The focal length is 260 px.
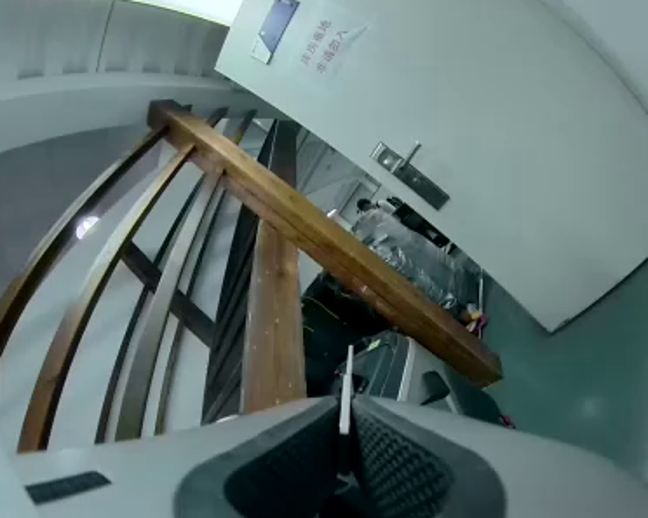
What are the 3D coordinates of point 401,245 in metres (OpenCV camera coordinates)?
(0.519, -0.096, 1.718)

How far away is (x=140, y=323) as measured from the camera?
1.832m

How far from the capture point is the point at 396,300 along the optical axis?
1129mm

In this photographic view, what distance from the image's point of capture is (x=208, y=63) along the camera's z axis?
160.4 cm

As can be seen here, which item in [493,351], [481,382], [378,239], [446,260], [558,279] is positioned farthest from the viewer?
[446,260]

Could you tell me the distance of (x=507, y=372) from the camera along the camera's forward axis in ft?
3.499

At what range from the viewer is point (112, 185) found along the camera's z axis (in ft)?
2.756

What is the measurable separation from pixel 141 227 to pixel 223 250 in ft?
2.871

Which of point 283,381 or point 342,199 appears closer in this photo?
point 283,381

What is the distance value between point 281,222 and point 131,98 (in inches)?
42.43

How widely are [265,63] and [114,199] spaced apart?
2504 mm

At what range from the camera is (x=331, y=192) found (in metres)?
5.063

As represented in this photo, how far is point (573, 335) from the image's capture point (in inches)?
33.16

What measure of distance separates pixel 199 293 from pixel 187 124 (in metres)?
1.519

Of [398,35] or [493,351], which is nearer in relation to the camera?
[398,35]

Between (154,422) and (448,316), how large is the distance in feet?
6.432

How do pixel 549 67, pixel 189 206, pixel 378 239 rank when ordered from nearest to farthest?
1. pixel 549 67
2. pixel 378 239
3. pixel 189 206

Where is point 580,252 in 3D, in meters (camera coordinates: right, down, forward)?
(1.000, -0.040, 0.766)

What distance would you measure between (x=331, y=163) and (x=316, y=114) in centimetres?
400.5

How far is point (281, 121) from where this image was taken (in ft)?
8.479

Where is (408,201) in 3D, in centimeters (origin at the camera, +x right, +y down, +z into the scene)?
(33.4, -23.2, 100.5)

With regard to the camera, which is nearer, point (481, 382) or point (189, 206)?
point (481, 382)

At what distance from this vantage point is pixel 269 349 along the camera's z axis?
808 mm
